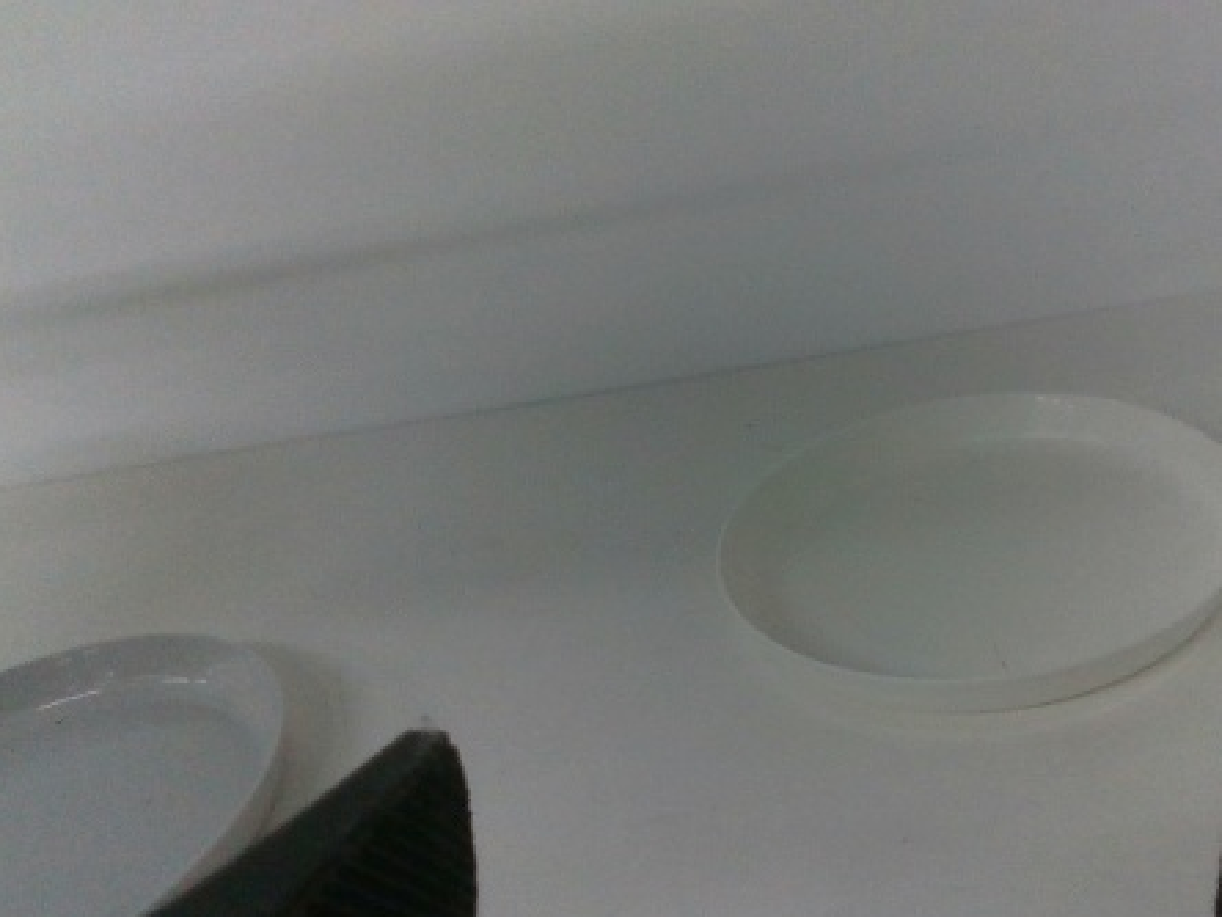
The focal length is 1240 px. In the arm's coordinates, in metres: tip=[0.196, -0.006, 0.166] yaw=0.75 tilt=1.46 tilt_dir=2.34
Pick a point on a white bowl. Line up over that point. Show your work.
White bowl: at (992, 541)
Spot straight below the gripper: below the image
Error right in the image ≈ 0.045 m
Error up in the image ≈ 0.305 m
Image right, in the arm's axes = (cos(yaw), sin(yaw)) = (cos(0.75), sin(0.75)) = (0.732, 0.682)
Image up, in the arm's axes = (-sin(yaw), cos(yaw)) = (-0.682, 0.732)
Move = error right · image right + error up · image up = 0.045 · (0.732, 0.682) + 0.305 · (-0.682, 0.732) = (-0.175, 0.254) m
New position = tip + move = (0.196, -0.006) + (-0.175, 0.254) = (0.021, 0.248) m
Distance to move = √((-0.175)² + 0.254²) = 0.308 m
Lined up to begin with (within 0.02 m)? 0.308 ≥ 0.02, so no
